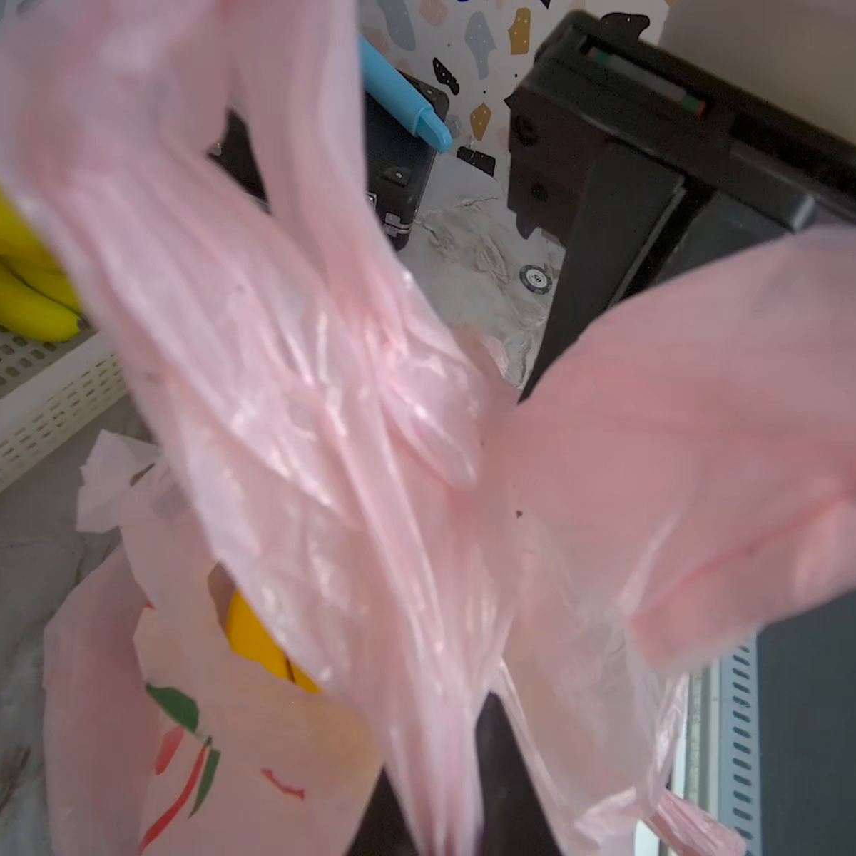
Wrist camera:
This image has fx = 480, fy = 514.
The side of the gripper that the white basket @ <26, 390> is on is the left.
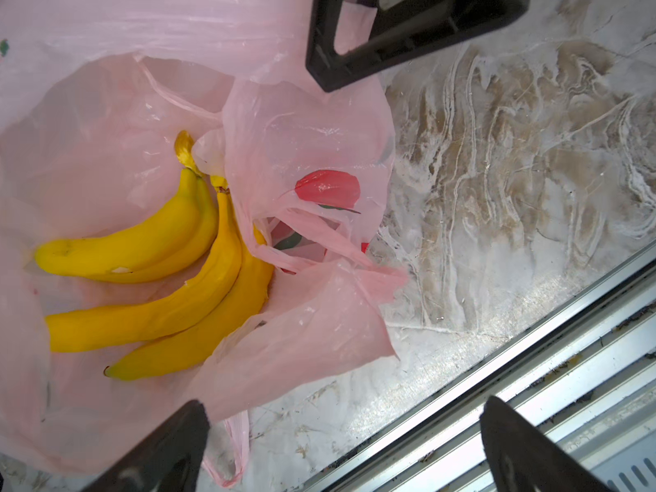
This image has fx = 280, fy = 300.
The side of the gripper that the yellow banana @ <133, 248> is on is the left.
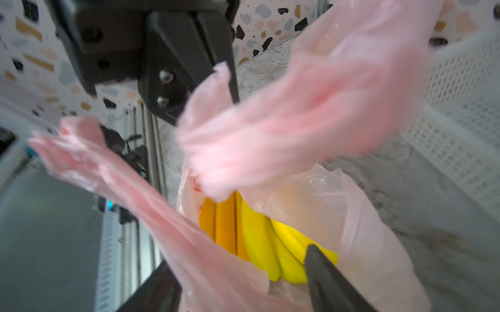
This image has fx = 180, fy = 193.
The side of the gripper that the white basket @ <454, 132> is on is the right.
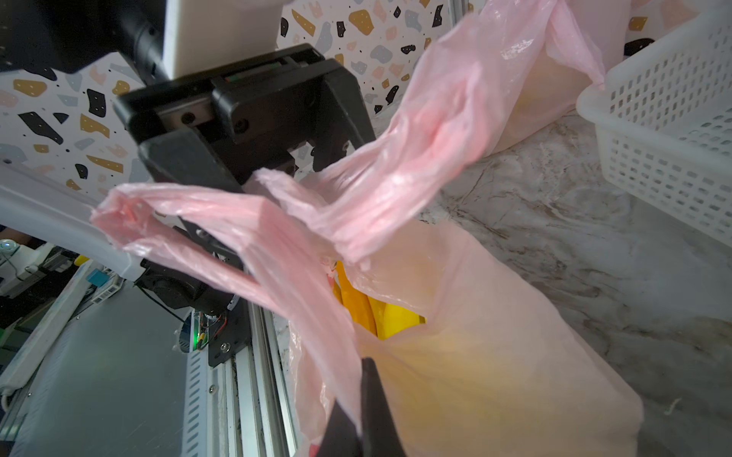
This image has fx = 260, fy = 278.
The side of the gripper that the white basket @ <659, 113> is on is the right.
